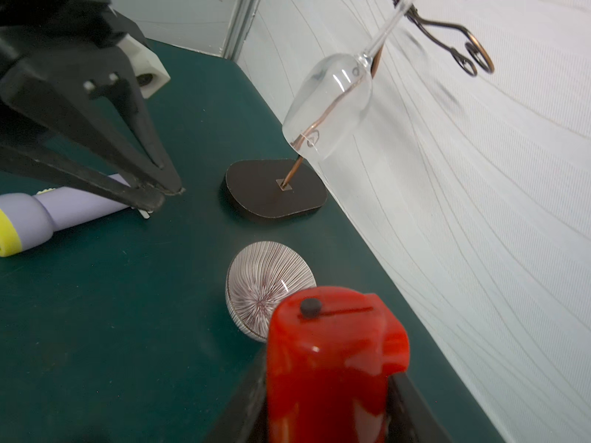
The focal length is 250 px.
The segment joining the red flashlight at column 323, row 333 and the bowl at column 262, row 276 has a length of 0.266 metres.
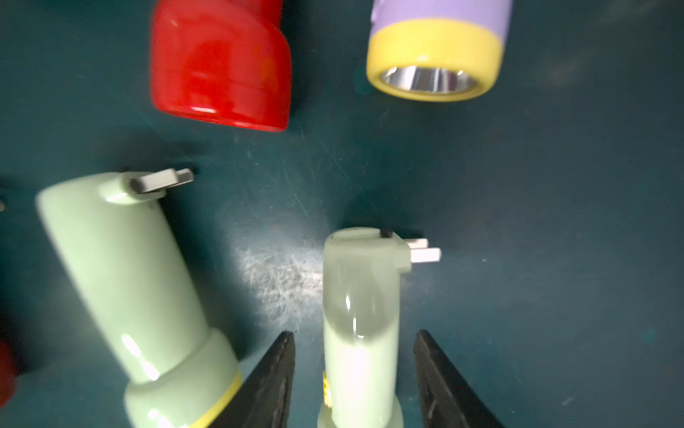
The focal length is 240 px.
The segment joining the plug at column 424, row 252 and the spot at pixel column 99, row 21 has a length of 0.184 metres.
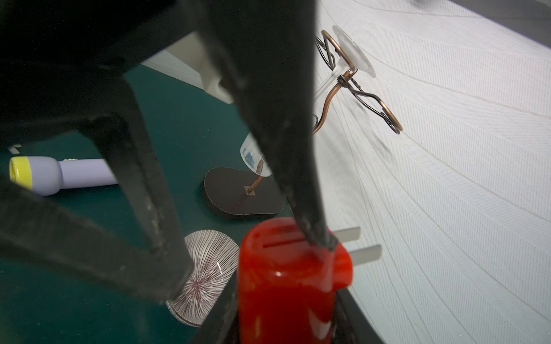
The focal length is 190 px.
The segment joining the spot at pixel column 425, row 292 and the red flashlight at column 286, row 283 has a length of 0.427 metres.
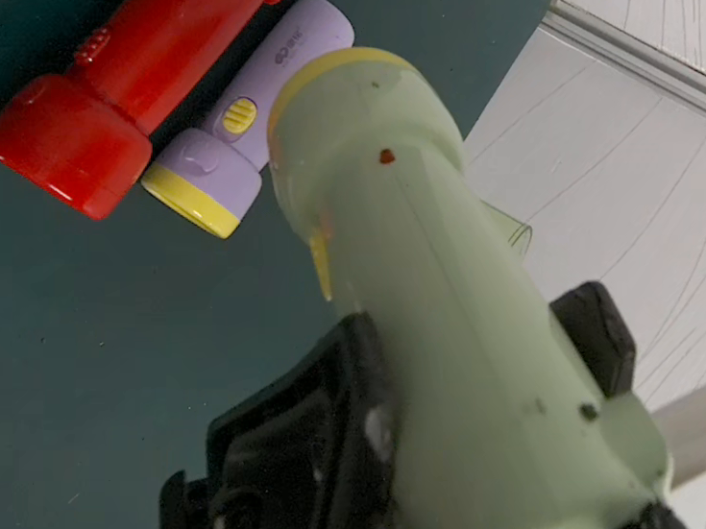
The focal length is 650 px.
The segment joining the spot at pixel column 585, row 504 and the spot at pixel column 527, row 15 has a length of 0.636 metres.
